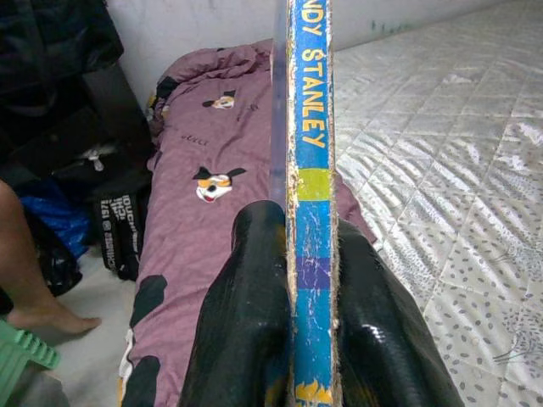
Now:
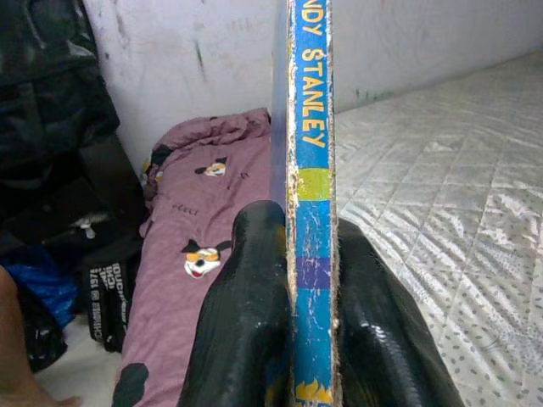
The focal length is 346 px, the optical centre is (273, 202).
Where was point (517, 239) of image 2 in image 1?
[534, 165]
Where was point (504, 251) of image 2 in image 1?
[519, 176]
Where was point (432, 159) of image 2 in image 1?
[450, 91]
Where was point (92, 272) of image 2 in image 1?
[102, 203]
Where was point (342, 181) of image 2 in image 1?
[355, 113]
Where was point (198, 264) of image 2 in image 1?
[209, 189]
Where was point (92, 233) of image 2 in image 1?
[100, 165]
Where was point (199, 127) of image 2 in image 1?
[206, 58]
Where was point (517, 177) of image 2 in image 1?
[538, 107]
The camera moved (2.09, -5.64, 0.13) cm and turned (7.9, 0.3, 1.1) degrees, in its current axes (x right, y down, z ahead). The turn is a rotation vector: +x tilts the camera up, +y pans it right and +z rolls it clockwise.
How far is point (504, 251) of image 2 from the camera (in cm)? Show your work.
Match in image 1: (519, 176)
Lens distortion: small
Without the rotation = (519, 176) rotated by (-7.9, -0.3, -1.1) degrees = (516, 219)
Parallax in y = 219 - 251 = -32 px
Pixels from centre = 219 - 202 = 17 px
Depth = (focal length * move down - pixels from centre * move ahead) / parallax = (346 * (-5.64) - 17 * 0.13) / (-32) = (-1951.44 - 2.21) / (-32) = -1953.65 / (-32) = 61.1 cm
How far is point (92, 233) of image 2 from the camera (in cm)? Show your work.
Match in image 1: (100, 165)
Lens distortion: small
Without the rotation = (100, 165) rotated by (-7.9, -0.3, -1.1) degrees = (98, 216)
Parallax in y = 216 - 233 = -17 px
Pixels from centre = 216 - 202 = 14 px
Depth = (focal length * move down - pixels from centre * move ahead) / parallax = (346 * (-5.64) - 14 * 0.13) / (-17) = (-1951.44 - 1.82) / (-17) = -1953.26 / (-17) = 114.9 cm
